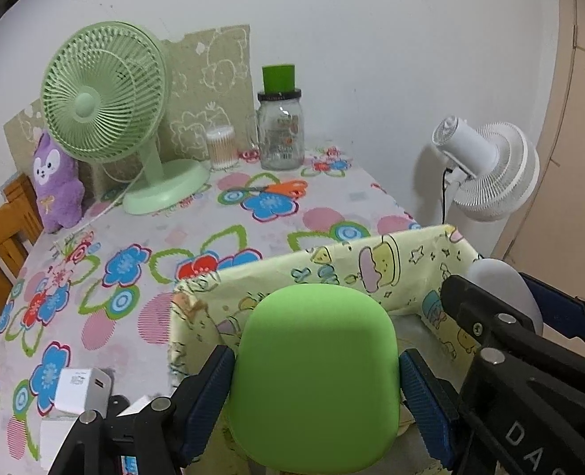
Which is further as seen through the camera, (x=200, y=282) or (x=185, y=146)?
(x=185, y=146)

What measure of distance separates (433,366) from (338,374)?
0.427 feet

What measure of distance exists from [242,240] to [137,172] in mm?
371

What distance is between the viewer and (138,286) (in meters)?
0.28

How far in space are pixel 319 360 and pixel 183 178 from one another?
1.377 ft

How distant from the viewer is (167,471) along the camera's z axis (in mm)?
40

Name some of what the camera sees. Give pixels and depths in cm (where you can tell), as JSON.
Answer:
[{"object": "green desk fan", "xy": [108, 101]}, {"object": "flowered tablecloth", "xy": [134, 288], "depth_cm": 27.9}, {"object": "cotton-swab tub", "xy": [222, 146], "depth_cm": 47.5}, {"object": "white charger", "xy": [83, 388]}, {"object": "yellow cartoon-print fabric box", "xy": [357, 253], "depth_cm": 16.5}, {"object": "green lid", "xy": [278, 79], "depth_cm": 37.8}]

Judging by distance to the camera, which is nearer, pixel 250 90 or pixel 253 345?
pixel 253 345

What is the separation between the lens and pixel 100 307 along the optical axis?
0.26 metres

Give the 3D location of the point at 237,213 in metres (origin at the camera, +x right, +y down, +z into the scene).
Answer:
(-0.077, -0.034, 0.375)

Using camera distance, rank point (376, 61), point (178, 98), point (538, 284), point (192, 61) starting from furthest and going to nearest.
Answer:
point (376, 61) > point (178, 98) > point (192, 61) > point (538, 284)

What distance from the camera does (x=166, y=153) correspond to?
0.52 meters

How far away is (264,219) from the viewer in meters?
0.36

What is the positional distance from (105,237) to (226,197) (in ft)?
0.70

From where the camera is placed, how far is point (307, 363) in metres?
0.10

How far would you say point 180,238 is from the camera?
0.34 meters

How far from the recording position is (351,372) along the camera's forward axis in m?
0.10

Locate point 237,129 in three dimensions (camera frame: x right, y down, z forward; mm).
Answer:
(-117, -229, 538)
